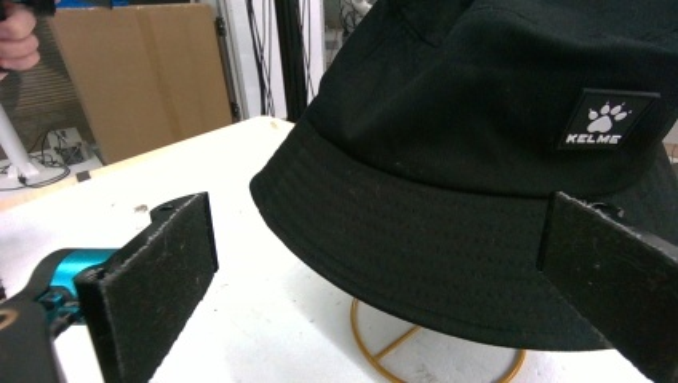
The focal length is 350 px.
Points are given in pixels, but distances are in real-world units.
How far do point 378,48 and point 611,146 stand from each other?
0.125 metres

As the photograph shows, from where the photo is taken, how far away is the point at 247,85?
81.27 inches

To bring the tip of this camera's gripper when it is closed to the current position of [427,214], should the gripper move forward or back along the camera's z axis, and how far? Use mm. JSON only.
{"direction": "forward", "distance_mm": 59}

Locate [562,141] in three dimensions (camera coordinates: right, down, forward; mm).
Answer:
(101, -23, 157)

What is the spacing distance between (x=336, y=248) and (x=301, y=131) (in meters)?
0.081

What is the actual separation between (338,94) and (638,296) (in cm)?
16.3

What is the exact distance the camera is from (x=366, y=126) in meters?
0.182

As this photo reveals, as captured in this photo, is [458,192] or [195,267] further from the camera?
[458,192]

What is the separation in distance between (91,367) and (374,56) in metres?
0.342

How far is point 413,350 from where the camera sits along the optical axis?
29.9 cm

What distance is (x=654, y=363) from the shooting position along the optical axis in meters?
0.062

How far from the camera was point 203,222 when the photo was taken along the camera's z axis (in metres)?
0.087

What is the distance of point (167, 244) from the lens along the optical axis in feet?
0.233

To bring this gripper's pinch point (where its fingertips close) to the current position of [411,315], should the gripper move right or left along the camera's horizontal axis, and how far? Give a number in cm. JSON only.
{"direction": "right", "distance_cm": 2.2}

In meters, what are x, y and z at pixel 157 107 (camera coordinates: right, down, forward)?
(-1.001, -0.462, 1.913)

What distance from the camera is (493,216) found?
166 millimetres

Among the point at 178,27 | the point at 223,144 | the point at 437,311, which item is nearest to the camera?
the point at 437,311

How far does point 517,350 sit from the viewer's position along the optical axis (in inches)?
11.54

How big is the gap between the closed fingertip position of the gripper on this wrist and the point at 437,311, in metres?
0.065

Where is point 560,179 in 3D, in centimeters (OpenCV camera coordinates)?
(10.6, -0.5, 16.5)

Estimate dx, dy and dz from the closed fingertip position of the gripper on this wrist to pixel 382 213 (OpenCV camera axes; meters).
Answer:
(0.014, 0.005, 0.064)

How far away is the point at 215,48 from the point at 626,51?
7.166ft

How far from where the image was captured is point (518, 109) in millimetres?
156

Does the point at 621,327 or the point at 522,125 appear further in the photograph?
the point at 522,125

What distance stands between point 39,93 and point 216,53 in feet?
3.262

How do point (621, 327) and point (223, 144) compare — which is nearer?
point (621, 327)

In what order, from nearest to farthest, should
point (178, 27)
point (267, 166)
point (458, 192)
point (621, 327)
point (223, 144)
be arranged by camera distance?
point (621, 327) → point (458, 192) → point (267, 166) → point (223, 144) → point (178, 27)
